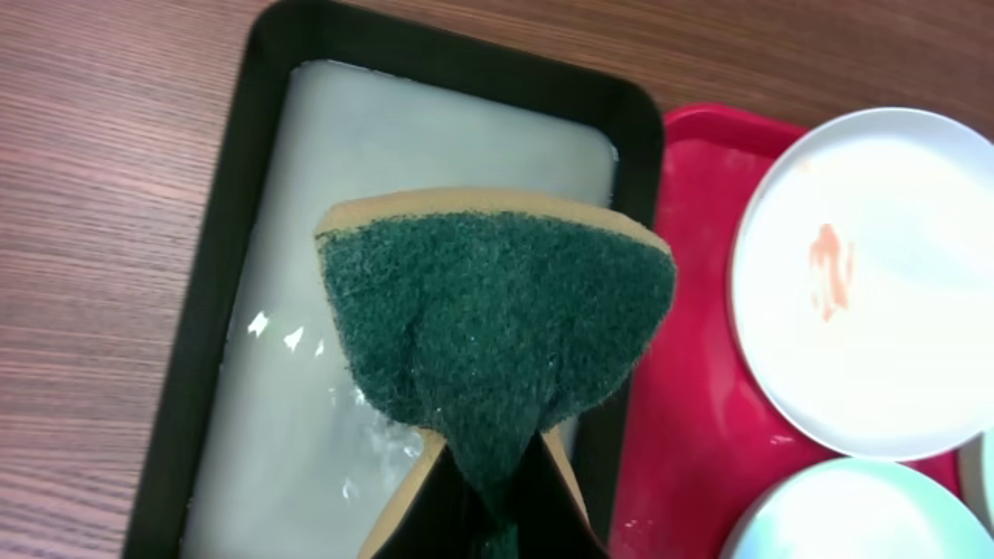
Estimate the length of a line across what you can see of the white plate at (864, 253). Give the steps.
Real size ~ 19.0 cm
Opposite edges: (861, 112), (861, 455)
Size in pixels = 455 - 112 = 343 px
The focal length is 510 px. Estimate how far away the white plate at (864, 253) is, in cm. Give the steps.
Distance from the camera = focal length * real size / size in pixels = 510 * 19.0 / 343 = 28.3 cm
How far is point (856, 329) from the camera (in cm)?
28.9
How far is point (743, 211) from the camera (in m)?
0.28
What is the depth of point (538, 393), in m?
0.08
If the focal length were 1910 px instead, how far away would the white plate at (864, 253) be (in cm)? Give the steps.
Distance from the camera = focal length * real size / size in pixels = 1910 * 19.0 / 343 = 105.8 cm
